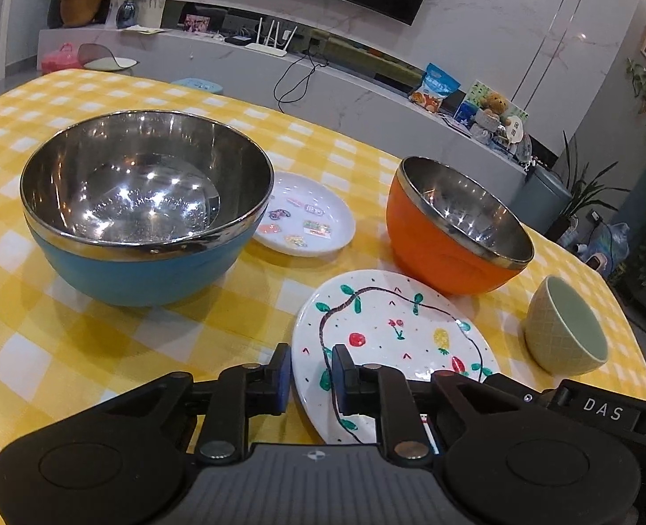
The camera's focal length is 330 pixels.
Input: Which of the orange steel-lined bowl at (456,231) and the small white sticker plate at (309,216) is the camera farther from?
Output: small white sticker plate
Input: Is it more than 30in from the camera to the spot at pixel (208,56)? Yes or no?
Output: yes
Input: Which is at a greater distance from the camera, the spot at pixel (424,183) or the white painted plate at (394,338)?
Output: spot at pixel (424,183)
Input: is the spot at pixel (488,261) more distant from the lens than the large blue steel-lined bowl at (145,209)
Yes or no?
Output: yes
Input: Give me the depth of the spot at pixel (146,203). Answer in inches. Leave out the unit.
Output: 6
